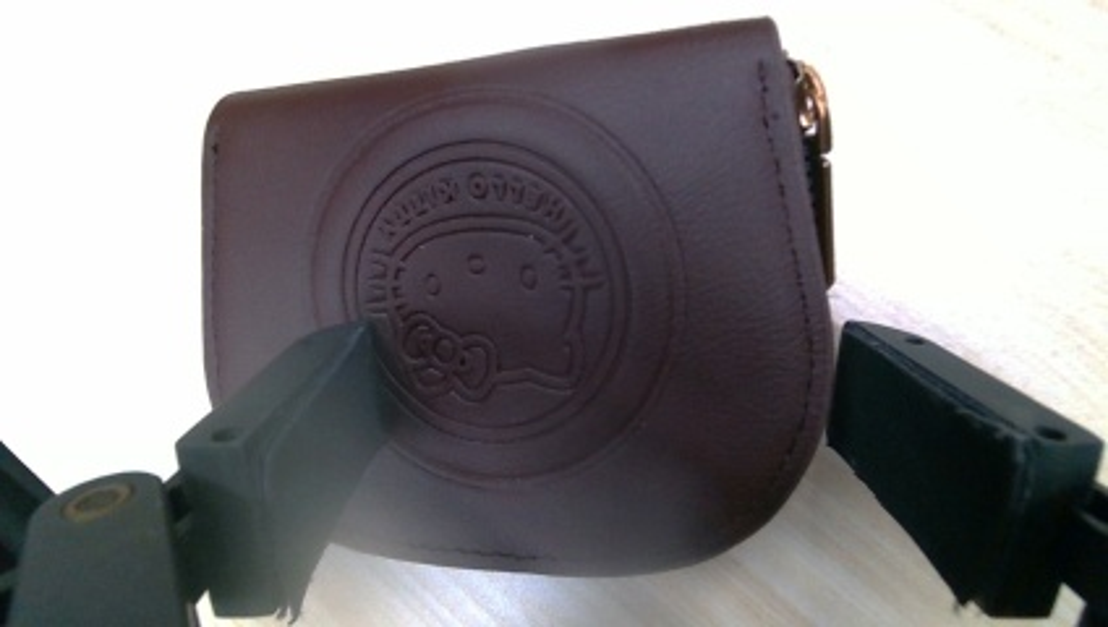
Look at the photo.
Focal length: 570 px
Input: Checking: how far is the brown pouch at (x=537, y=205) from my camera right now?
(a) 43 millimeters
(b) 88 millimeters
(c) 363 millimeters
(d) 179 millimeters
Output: (b) 88 millimeters
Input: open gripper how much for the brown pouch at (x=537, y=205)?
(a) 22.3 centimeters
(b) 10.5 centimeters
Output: (b) 10.5 centimeters
